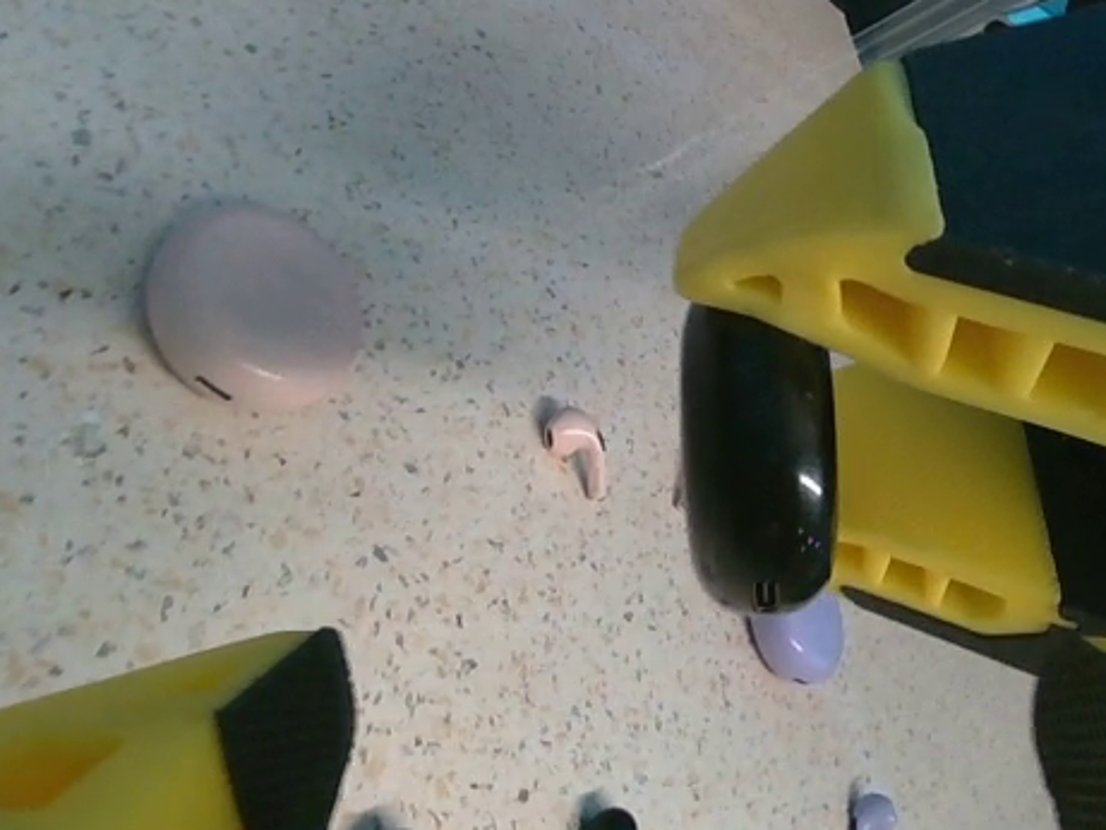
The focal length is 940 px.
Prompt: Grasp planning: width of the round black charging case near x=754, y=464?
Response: Maybe 2.0 cm.

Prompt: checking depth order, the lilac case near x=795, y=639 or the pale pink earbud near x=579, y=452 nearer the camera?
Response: Pretty sure it's the pale pink earbud.

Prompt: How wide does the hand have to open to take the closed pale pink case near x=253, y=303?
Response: Maybe 5.0 cm.

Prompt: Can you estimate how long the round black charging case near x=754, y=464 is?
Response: I make the round black charging case near x=754, y=464 about 3.9 cm.

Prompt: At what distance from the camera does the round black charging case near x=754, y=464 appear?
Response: It's about 11.8 cm away.

